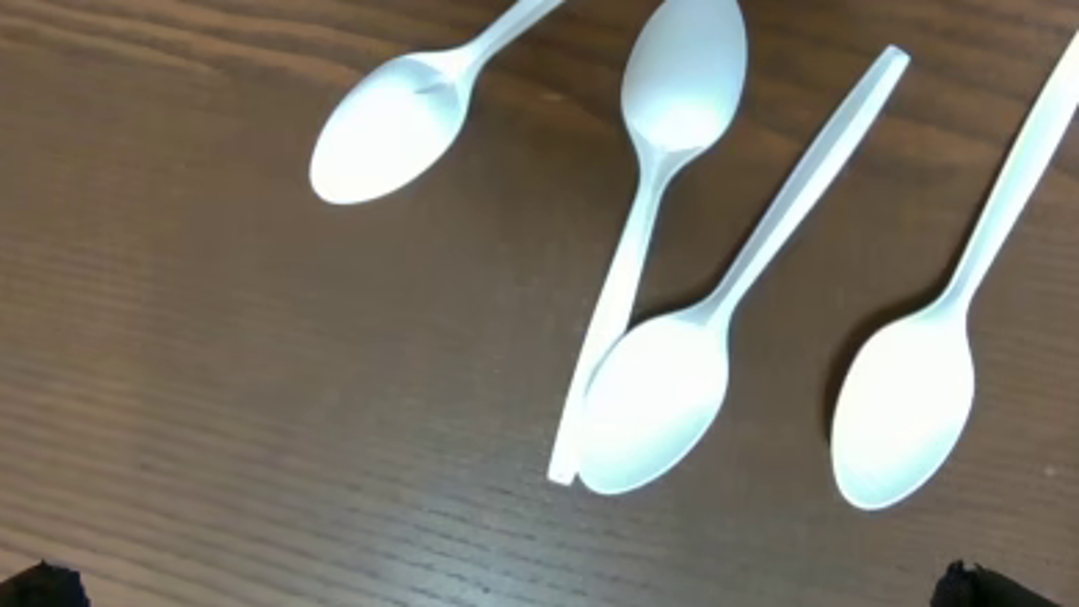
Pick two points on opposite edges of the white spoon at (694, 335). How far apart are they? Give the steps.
True size ≈ 16.8 cm
Edge pixels: (592, 489), (884, 51)
Apparent size = sqrt((884 - 592)^2 + (489 - 51)^2) = 526 px
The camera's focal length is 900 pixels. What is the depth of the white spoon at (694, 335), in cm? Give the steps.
Distance from the camera = focal length * true size / apparent size = 900 * 16.8 / 526 = 28.7 cm
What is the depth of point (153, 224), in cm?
30.6
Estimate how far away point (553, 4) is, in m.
0.295
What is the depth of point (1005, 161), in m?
0.280
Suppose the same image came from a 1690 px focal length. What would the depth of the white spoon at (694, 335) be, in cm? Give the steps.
Distance from the camera = focal length * true size / apparent size = 1690 * 16.8 / 526 = 54.0 cm
